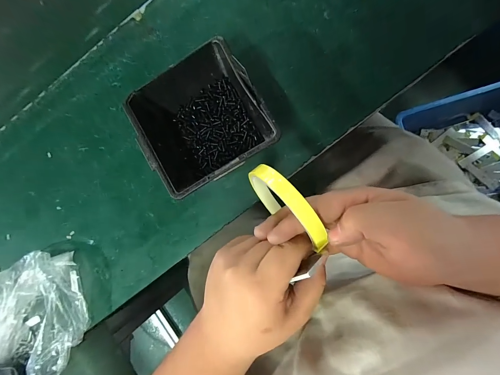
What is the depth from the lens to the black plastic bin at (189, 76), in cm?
26.7
